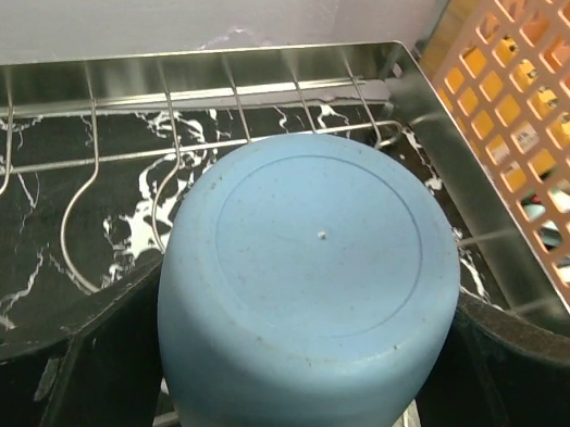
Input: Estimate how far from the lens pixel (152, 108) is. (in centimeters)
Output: 28.8
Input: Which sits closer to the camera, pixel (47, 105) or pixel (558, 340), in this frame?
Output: pixel (558, 340)
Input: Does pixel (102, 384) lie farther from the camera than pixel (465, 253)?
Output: nope
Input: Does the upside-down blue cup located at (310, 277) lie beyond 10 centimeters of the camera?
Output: nope
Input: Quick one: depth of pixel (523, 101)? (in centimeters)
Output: 23.5
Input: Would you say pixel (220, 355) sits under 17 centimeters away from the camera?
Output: yep
